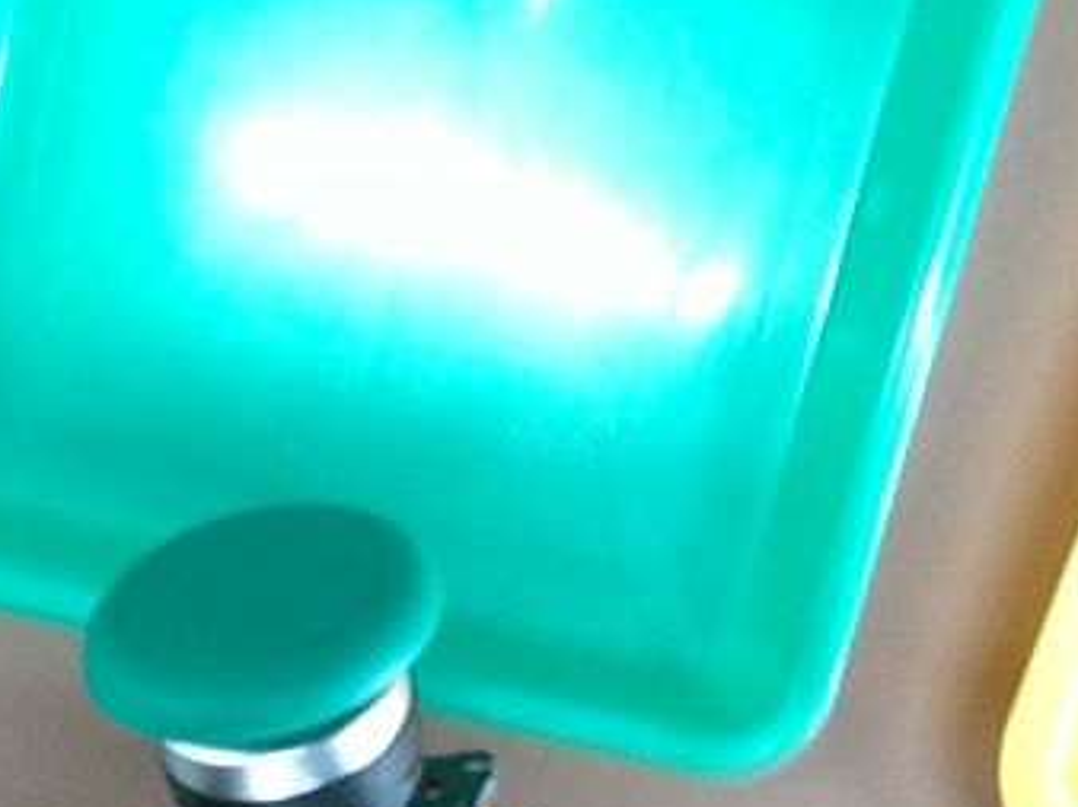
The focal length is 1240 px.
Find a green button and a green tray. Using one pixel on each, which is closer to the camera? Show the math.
Green button: at (269, 620), depth ≈ 13.6 cm
Green tray: at (438, 106), depth ≈ 30.0 cm
Depths: 13.6 < 30.0
Answer: green button
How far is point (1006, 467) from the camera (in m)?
0.313
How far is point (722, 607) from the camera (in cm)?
31.5
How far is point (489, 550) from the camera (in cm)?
31.2
